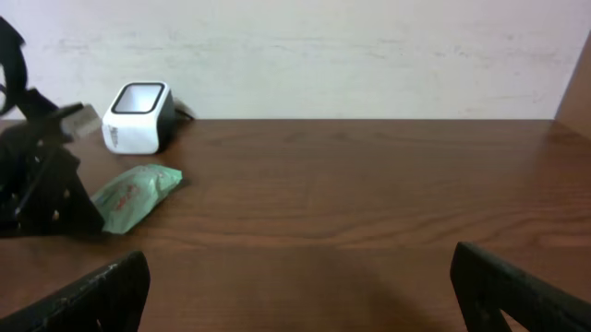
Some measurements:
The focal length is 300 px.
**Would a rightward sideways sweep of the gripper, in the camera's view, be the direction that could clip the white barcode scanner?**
no

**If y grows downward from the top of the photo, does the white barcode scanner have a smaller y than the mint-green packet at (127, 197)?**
yes

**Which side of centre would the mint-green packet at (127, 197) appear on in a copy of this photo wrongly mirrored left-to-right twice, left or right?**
left

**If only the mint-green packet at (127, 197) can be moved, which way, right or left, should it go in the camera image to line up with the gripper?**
right

